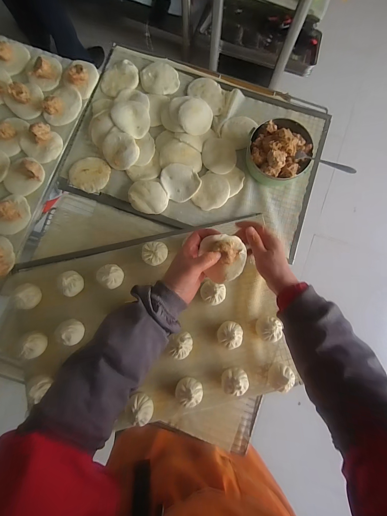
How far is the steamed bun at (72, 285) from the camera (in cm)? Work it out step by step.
Opposite edges: (57, 283), (84, 283)
Physical size ≈ 5.9 cm
Size in pixels = 84 - 57 = 27 px
Focal length ≈ 250 px
Distance from the camera = focal length × physical size / size in pixels = 250 × 5.9 / 27 = 54.6 cm
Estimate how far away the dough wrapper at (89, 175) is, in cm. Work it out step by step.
Opposite edges: (68, 175), (110, 175)
Physical size ≈ 10.2 cm
Size in pixels = 110 - 68 = 42 px
Distance from the camera = focal length × physical size / size in pixels = 250 × 10.2 / 42 = 60.7 cm
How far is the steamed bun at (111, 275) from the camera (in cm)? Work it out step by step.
Opposite edges: (95, 276), (124, 276)
Physical size ≈ 6.2 cm
Size in pixels = 124 - 95 = 29 px
Distance from the camera = focal length × physical size / size in pixels = 250 × 6.2 / 29 = 53.4 cm
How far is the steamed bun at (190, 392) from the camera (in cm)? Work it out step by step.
Opposite edges: (189, 377), (189, 408)
Physical size ≈ 6.6 cm
Size in pixels = 408 - 377 = 31 px
Distance from the camera = focal length × physical size / size in pixels = 250 × 6.6 / 31 = 53.2 cm
